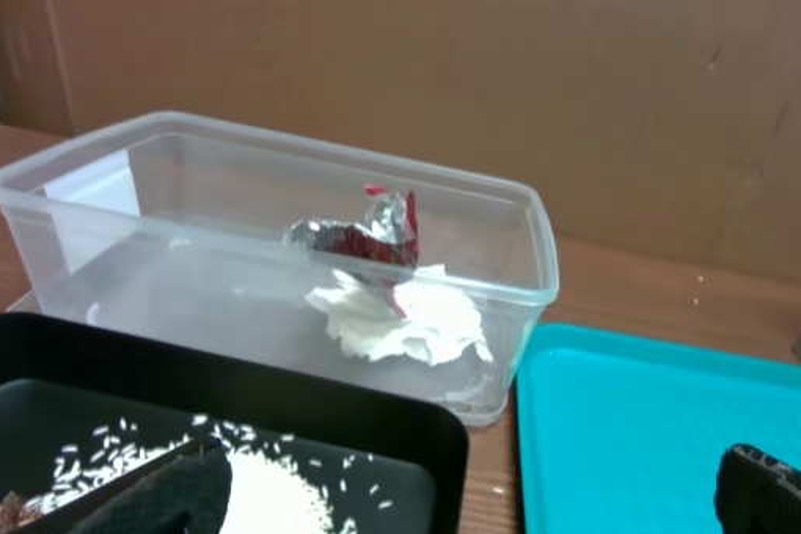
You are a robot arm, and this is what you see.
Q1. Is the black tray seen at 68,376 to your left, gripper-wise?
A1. yes

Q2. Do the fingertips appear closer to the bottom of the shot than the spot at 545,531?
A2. no

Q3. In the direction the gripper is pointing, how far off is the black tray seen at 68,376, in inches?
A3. ~6.3 in

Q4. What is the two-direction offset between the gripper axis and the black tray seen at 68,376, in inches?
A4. left: 9.0 in, down: 3.9 in

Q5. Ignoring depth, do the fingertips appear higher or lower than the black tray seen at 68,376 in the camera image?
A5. lower

